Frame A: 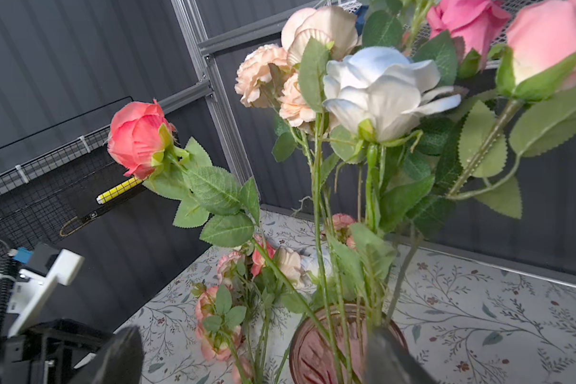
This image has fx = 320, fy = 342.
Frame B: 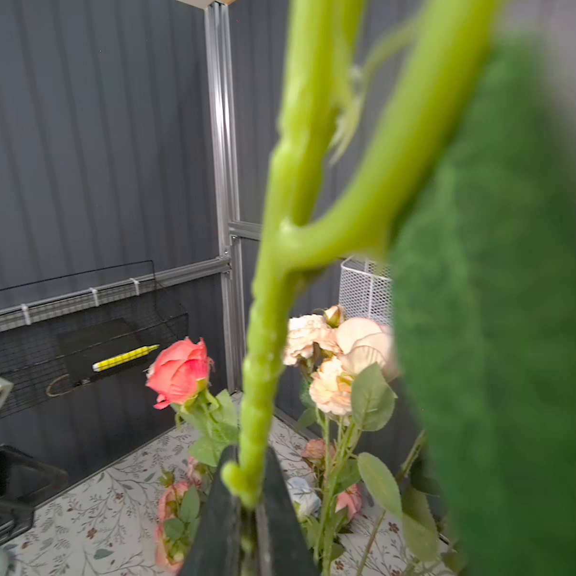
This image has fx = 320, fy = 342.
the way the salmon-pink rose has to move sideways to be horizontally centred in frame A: right.
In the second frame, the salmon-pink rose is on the left.
